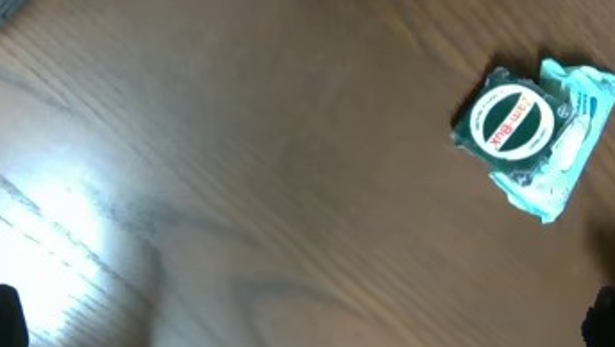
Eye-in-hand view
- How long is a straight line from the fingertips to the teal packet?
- Measured at the fingertips, my distance to the teal packet is 14.0 inches.
